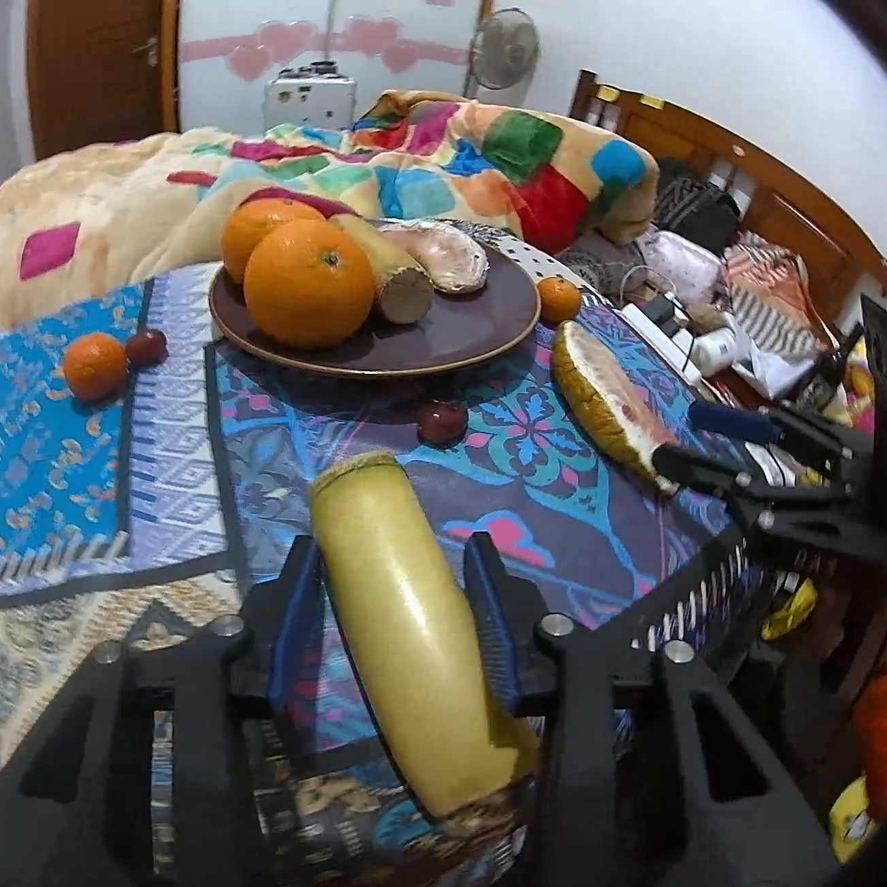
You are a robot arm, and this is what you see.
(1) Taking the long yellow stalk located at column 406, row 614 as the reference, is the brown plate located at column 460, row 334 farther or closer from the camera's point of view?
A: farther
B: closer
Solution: A
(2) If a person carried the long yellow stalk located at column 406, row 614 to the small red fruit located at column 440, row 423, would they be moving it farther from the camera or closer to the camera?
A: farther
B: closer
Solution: A
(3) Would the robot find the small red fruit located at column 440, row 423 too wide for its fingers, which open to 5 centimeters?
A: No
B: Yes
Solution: A
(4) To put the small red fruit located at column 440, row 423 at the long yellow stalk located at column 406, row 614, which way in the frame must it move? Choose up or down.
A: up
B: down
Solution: B
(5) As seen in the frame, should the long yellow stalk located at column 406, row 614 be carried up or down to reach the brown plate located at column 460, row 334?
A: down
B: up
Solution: B
